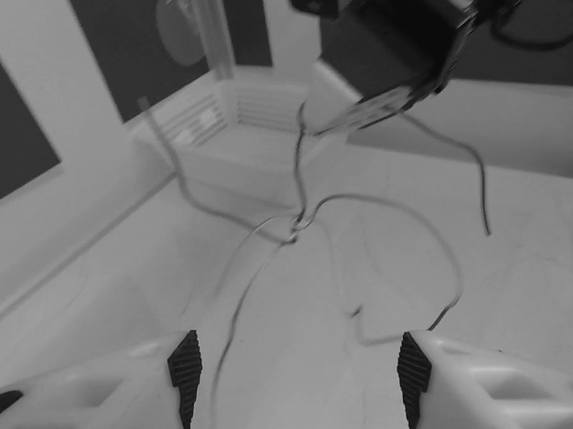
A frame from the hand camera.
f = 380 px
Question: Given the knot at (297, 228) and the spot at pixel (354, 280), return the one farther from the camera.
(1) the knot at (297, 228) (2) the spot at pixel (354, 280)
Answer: 1

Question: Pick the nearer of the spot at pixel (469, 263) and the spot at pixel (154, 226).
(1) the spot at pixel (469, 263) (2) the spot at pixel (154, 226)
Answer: 1

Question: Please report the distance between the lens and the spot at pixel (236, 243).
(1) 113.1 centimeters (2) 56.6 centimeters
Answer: 2

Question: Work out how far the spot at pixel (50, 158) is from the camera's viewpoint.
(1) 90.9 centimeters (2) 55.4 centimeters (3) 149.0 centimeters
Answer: 2

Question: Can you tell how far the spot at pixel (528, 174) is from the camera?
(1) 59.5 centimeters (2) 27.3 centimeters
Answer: 1

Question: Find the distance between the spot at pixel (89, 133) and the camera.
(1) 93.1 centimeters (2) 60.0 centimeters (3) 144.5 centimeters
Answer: 2

